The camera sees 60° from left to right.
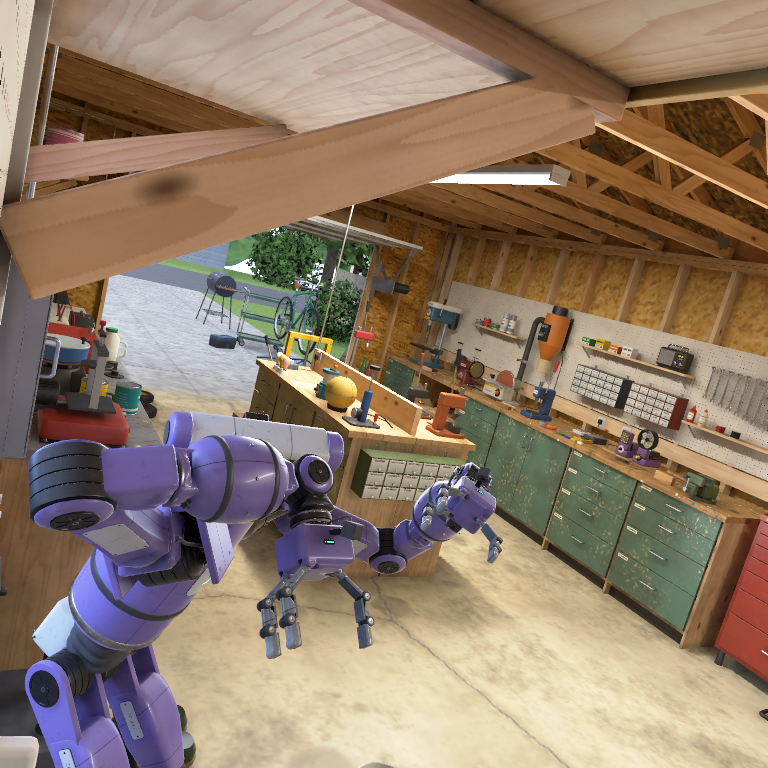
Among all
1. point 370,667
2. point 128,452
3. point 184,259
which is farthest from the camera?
point 184,259

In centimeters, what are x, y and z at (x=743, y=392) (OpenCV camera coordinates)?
(248.2, 5.9, 460.2)

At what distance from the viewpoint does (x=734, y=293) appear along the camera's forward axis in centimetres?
485.2

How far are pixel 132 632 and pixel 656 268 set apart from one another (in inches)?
204.79

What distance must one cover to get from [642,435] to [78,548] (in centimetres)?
395.3

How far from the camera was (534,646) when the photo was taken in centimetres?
371.2

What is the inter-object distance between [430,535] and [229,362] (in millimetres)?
8235

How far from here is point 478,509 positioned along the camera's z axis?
1.375 m

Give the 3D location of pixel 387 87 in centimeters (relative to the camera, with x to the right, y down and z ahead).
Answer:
(0.5, -46.5, 104.5)

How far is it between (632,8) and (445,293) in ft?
24.440

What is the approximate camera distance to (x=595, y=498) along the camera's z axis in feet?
15.933

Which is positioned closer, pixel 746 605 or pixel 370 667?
pixel 370 667

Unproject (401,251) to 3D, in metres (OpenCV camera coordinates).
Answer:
(0.206, -1.562, 7.859)

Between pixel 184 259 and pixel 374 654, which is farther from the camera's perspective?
pixel 184 259

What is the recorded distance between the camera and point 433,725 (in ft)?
9.263

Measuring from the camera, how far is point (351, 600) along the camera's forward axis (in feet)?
12.099

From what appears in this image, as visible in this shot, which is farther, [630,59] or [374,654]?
[374,654]

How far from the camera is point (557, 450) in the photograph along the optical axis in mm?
5235

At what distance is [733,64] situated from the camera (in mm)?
646

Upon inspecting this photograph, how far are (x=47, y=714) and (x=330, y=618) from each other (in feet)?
7.245

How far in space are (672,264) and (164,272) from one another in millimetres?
18439

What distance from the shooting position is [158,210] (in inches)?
22.57

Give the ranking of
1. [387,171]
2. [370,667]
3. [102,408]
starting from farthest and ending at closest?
[370,667], [102,408], [387,171]
